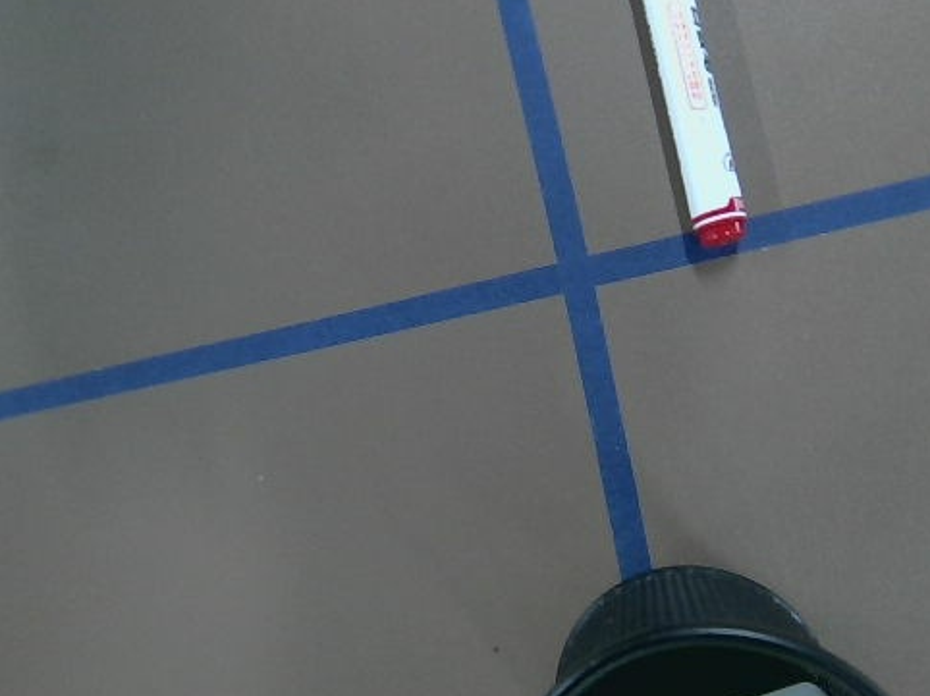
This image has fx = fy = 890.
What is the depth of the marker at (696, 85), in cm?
25.7
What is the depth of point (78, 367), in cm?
31.8
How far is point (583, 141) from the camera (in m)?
0.285
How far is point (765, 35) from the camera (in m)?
0.275
